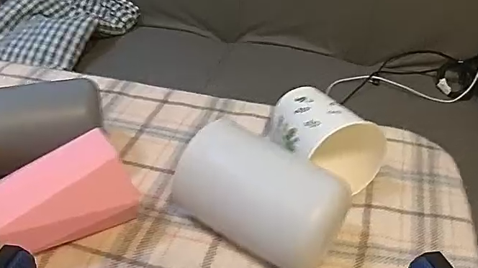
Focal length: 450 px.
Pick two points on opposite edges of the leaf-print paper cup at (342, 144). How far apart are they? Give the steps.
Real size ≈ 10.0 cm
Edge pixels: (277, 101), (379, 169)
Size in the image = √((379 − 277)² + (169 − 101)²) = 123 px
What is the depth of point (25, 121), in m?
0.305
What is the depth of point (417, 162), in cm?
37.9
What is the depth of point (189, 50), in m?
0.939
